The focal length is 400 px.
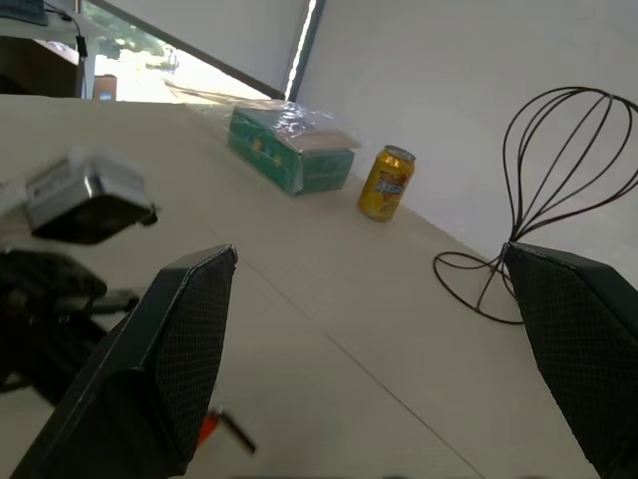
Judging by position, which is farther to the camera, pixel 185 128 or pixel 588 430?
pixel 185 128

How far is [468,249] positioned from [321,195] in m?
0.28

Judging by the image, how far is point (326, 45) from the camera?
87.3 centimetres

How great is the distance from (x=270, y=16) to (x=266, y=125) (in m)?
0.43

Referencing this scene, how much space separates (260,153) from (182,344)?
2.004 ft

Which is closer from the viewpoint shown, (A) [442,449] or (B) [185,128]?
(A) [442,449]

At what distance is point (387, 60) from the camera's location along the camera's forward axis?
80.0 cm

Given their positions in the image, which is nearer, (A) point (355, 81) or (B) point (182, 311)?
(B) point (182, 311)

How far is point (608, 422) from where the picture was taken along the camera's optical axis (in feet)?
0.22

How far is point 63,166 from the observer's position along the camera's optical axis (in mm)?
165

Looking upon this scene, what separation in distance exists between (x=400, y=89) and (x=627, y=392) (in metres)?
0.81

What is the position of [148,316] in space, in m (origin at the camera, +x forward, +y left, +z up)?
(0.067, 0.028, -0.013)

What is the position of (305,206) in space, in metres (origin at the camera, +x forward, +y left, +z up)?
(0.653, 0.013, 0.055)

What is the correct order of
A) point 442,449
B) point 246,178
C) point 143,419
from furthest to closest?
1. point 246,178
2. point 442,449
3. point 143,419

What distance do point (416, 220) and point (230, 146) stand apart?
0.37 meters

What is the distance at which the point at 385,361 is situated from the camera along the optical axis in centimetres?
40.5

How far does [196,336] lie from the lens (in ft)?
0.25

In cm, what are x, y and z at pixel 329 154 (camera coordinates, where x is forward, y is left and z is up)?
(65.8, -2.6, 14.2)

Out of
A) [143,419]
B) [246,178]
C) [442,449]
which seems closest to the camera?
[143,419]

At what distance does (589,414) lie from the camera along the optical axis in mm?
71

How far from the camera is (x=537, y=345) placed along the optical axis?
0.09 metres

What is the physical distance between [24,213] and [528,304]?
0.629 feet

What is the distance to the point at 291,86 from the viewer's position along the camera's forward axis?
0.93 meters
